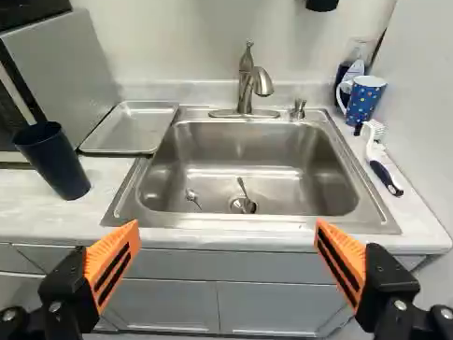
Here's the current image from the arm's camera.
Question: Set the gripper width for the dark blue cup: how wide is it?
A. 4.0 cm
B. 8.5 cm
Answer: B

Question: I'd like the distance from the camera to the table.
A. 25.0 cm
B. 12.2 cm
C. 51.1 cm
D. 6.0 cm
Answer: C

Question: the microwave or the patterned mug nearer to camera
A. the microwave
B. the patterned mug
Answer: A

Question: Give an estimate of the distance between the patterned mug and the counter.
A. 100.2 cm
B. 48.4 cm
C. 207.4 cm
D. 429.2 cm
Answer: A

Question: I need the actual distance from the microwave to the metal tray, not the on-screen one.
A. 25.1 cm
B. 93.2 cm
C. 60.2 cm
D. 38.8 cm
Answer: A

